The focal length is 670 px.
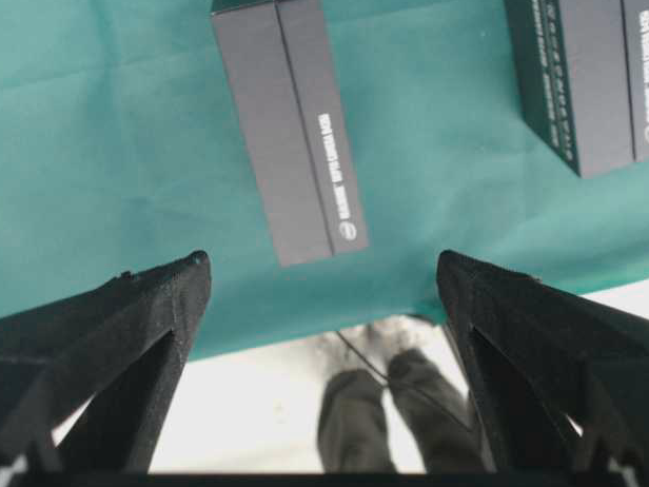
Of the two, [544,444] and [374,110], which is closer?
[544,444]

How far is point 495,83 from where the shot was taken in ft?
1.422

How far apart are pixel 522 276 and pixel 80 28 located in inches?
12.94

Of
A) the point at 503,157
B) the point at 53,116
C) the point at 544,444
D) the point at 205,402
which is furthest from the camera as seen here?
the point at 205,402

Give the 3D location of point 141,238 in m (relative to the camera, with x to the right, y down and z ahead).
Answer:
(-0.124, -0.003, 0.452)

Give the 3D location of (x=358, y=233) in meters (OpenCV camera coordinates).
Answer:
(0.019, -0.005, 0.367)

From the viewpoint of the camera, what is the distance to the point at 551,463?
12.2 centimetres

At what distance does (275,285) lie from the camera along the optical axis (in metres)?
0.477

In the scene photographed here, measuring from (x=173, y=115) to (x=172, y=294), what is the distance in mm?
299

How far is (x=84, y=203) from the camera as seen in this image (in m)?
0.435

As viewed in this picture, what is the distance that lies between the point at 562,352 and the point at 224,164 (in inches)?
14.05

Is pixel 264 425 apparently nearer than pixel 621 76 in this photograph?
No

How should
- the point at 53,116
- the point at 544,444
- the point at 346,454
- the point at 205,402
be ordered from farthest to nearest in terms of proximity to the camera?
the point at 205,402, the point at 346,454, the point at 53,116, the point at 544,444

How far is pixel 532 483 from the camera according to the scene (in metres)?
0.092

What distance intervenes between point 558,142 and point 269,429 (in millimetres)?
1112

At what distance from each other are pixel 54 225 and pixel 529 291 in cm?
38.0

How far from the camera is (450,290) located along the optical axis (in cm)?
15.4

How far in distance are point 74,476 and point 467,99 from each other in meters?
0.386

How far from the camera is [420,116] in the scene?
1.435 ft

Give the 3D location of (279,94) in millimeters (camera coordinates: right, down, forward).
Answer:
(-22, -72, 323)

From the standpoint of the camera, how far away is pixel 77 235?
0.445 meters

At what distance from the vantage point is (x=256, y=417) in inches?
53.70

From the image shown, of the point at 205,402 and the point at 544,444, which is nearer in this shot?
the point at 544,444
